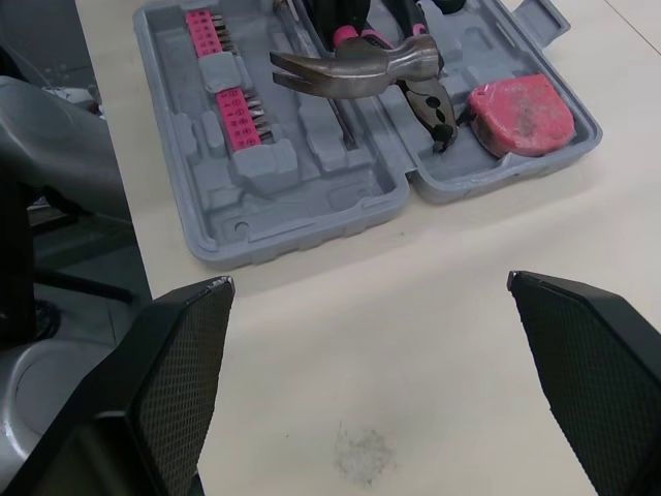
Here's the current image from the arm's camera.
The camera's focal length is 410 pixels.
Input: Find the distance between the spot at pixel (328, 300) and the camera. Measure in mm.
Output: 214mm
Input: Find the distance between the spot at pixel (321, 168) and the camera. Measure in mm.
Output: 231mm
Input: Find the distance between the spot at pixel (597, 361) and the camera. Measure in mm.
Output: 69mm
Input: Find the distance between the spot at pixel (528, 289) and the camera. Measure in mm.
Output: 93mm
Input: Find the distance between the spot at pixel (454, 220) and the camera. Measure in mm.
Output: 238mm
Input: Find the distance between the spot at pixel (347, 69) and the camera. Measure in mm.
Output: 182mm
